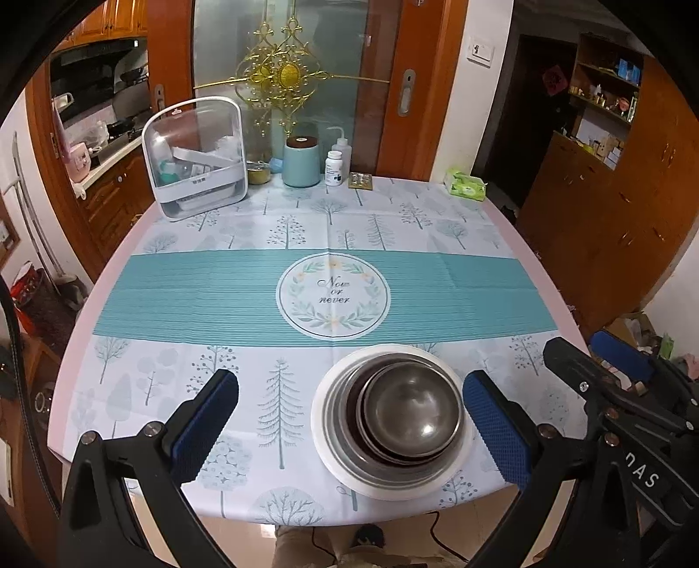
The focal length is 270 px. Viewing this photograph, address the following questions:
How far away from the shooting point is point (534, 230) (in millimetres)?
1847

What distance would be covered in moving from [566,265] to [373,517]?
83.69 inches

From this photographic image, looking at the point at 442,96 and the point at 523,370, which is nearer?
the point at 523,370

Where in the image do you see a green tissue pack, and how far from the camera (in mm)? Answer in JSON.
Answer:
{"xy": [465, 186], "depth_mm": 780}

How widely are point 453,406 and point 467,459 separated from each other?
11.8cm

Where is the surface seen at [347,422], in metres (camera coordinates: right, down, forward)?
(0.000, 0.137, 0.270)

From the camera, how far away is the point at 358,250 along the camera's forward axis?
557 millimetres

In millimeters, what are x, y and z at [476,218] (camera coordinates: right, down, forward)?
(385, -234, 716)

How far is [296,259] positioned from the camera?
52.1cm

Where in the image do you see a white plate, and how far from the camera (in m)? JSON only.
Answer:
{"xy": [325, 455], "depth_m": 0.283}

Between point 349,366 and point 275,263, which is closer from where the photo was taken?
point 349,366

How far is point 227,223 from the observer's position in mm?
585

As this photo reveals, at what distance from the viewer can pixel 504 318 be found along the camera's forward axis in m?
0.47

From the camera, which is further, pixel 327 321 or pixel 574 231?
pixel 574 231

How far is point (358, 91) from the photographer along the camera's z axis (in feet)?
2.09

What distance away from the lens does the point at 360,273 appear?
513 mm

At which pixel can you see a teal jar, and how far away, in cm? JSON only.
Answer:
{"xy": [302, 161], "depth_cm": 65.7}

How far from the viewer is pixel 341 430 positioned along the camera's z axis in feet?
0.97

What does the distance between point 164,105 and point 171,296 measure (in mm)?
667

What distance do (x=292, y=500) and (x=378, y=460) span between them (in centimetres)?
12.7

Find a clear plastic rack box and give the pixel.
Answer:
[196,157]
